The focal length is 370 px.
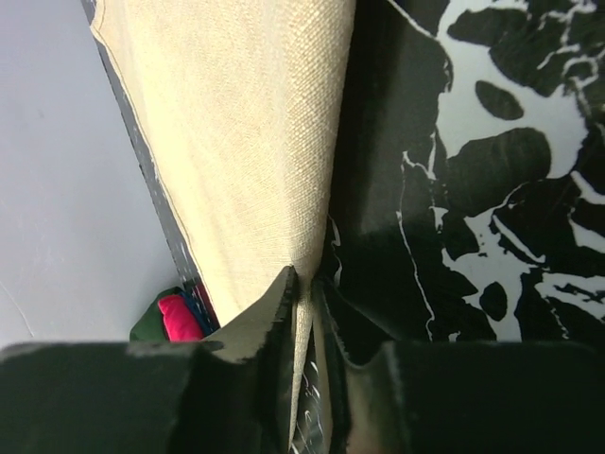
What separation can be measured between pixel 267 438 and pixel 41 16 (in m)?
0.57

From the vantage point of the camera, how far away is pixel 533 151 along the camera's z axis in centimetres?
6.3

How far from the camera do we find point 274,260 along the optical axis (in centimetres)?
18.3

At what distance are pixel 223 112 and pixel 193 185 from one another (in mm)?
109

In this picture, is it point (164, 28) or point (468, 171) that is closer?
point (468, 171)

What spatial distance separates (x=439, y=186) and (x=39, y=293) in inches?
23.90

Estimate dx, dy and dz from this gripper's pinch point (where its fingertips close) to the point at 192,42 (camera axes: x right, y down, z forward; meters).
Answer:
(-0.051, -0.107, 0.020)

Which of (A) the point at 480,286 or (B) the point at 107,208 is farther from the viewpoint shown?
(B) the point at 107,208

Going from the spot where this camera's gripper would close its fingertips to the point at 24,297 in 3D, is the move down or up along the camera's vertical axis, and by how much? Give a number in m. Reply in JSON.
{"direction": "down", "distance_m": 0.073}

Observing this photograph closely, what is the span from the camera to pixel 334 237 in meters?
0.13

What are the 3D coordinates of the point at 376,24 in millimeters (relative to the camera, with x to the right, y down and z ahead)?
(15, -45, 81)

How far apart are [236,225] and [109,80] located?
0.41 meters

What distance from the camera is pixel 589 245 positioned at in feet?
0.20

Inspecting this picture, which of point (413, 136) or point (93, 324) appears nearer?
point (413, 136)

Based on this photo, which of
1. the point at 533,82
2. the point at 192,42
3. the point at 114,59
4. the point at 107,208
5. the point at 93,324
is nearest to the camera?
the point at 533,82

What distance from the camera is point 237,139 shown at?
16.8 cm

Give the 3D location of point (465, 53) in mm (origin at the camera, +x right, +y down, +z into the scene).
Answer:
(29, -32, 66)

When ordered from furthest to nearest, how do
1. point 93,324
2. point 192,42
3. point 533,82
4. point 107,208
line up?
point 93,324
point 107,208
point 192,42
point 533,82

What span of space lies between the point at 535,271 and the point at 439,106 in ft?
0.12

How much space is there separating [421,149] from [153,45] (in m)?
0.20

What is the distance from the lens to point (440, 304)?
9.6 centimetres

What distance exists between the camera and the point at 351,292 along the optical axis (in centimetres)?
13.4

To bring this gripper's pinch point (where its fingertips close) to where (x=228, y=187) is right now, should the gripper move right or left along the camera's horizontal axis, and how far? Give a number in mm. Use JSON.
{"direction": "left", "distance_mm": 41}

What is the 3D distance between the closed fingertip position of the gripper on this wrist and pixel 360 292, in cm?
2.9

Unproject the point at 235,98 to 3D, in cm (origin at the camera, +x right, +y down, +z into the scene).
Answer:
(-2.9, -5.5, 15.3)

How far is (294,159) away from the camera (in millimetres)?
112

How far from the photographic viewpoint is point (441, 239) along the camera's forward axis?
0.287ft
